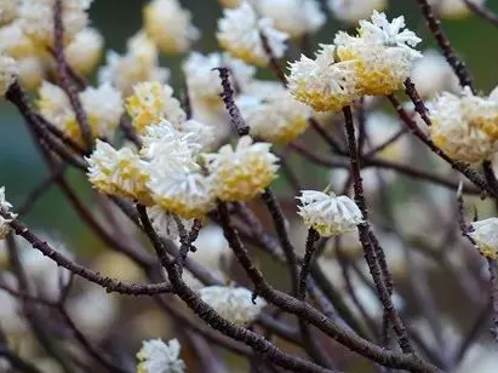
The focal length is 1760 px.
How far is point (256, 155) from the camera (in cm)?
102.9
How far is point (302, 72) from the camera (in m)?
1.139
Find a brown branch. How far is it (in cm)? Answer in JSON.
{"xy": [85, 270], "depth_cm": 111.9}
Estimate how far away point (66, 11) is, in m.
1.422
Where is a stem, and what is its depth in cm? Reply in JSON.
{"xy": [371, 240], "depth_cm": 117.7}
